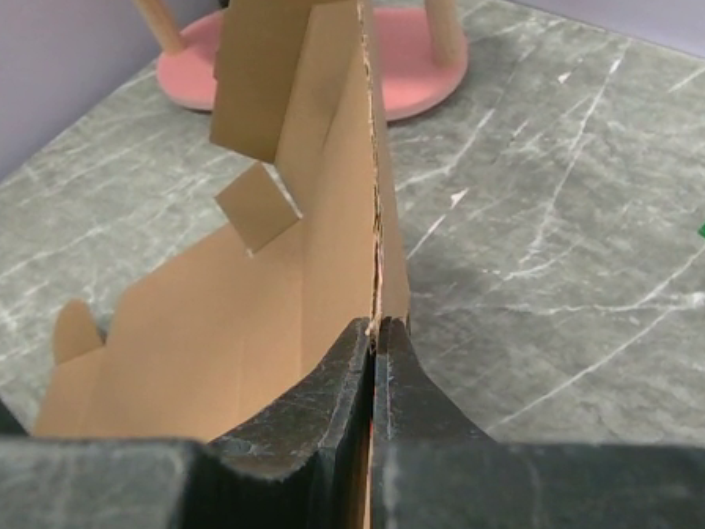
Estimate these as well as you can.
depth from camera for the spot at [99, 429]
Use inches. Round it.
21
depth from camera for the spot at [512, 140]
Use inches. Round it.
25
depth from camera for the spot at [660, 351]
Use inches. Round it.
19
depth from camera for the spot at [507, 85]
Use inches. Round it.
26
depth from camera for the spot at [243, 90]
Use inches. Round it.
19
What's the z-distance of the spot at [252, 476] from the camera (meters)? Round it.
0.04
